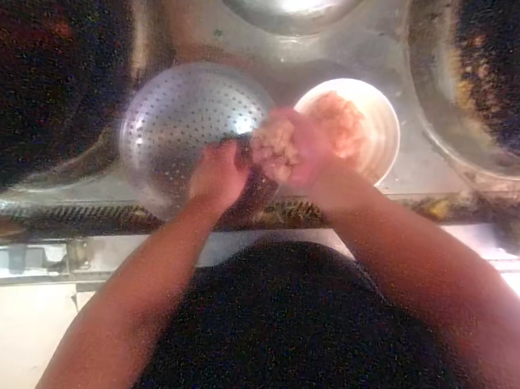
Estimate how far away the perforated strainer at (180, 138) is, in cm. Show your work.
Endpoints: (174, 66), (173, 215)
True size ~ 28.5 cm
Apparent size = sqrt((174 - 173)**2 + (215 - 66)**2) = 149 px
Focal length ~ 300 px
Depth = focal length * true size / apparent size = 300 * 28.5 / 149 = 57.4 cm
